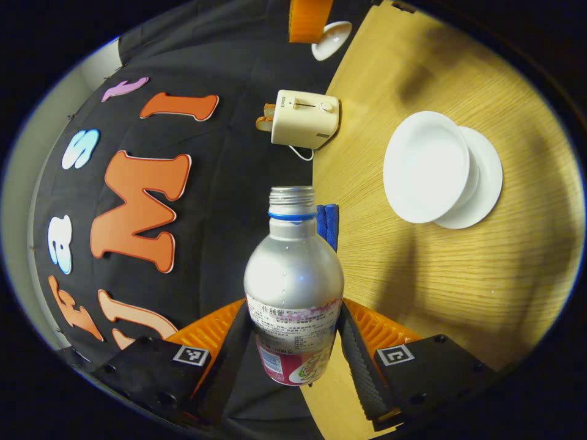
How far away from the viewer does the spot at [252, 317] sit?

0.118 meters.

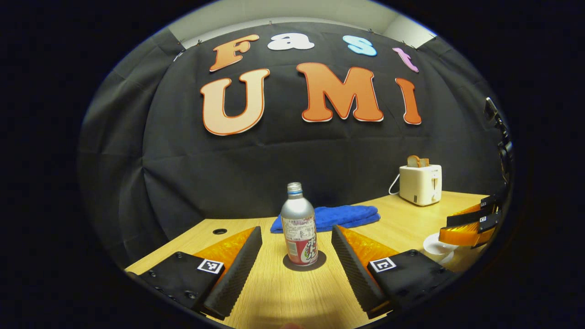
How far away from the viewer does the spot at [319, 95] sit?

0.532 meters.

